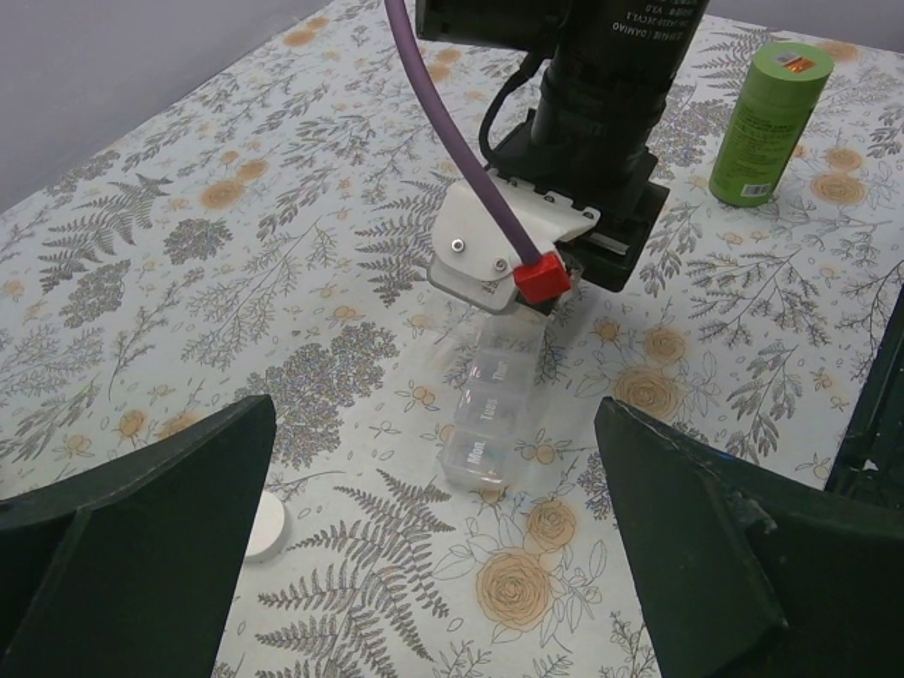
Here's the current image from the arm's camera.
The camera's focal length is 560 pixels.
Verify: width of the bottle at 788,74 > 2.8 centimeters? Return a boolean. Answer: True
distance from camera to the white round cap? Measure in centimetres. Use a full sentence. Answer: The depth of the white round cap is 31.4 centimeters.
What distance separates the bottle at 788,74 from the camera? Measure in centimetres. Use a full sentence. Answer: The bottle at 788,74 lies at roughly 35.9 centimeters from the camera.
